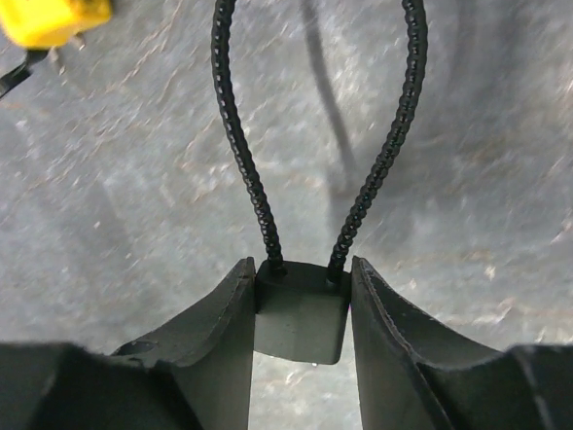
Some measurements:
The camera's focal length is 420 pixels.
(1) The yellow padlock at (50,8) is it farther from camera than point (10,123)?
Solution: No
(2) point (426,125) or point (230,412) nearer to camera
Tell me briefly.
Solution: Point (230,412) is nearer.
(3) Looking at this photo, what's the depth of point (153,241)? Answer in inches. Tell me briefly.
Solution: It's 9.5 inches away.
